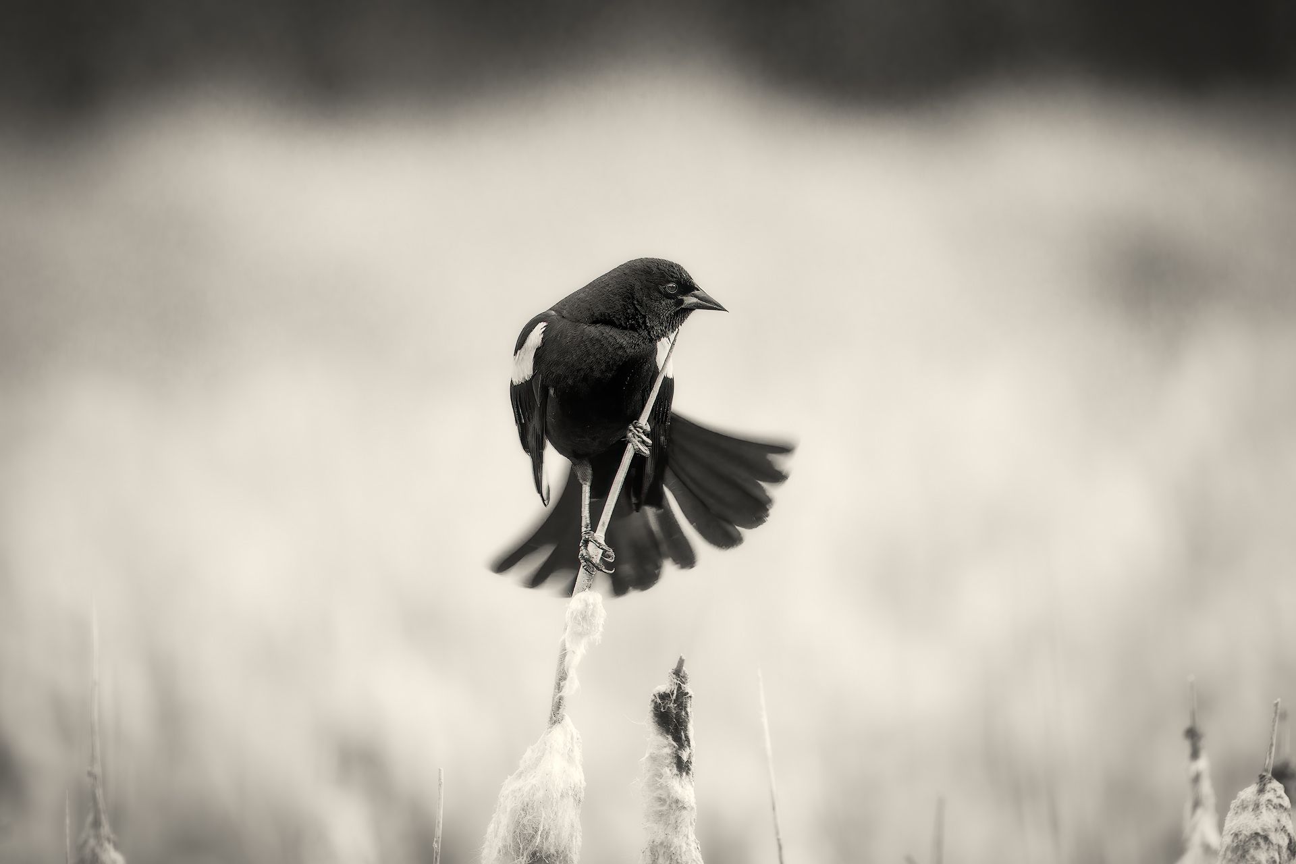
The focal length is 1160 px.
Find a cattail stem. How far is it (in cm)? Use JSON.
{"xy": [600, 532], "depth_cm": 56.0}
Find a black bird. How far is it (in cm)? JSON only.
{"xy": [603, 414], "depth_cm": 60.2}
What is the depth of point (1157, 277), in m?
0.896
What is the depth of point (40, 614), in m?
0.775
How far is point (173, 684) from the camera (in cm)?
77.1
